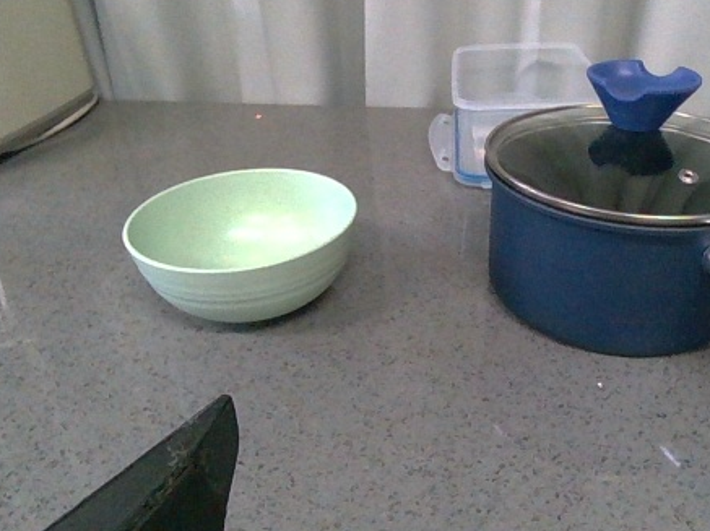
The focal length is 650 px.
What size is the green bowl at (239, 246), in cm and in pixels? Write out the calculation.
True size: about 12.1 cm
Edge pixels: (125, 246), (348, 246)
Apparent size = 348 - 125 = 223 px
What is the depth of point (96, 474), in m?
0.285
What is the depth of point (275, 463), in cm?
29.0
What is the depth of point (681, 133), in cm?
39.3
